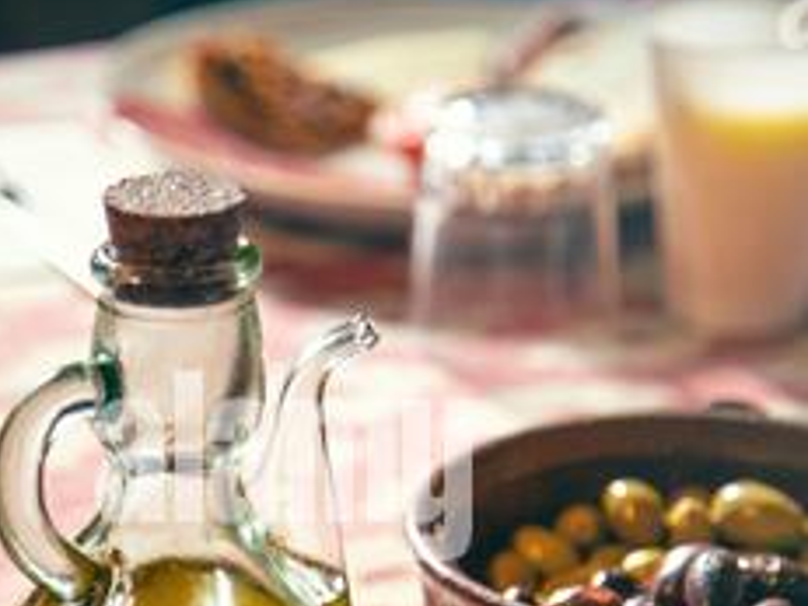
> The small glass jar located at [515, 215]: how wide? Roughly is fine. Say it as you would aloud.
eight centimetres
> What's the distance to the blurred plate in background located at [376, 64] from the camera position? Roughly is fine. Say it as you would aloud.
one hundred seventy-eight centimetres
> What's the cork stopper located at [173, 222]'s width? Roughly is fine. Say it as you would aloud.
three centimetres
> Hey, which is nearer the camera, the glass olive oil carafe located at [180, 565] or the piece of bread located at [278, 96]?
the glass olive oil carafe
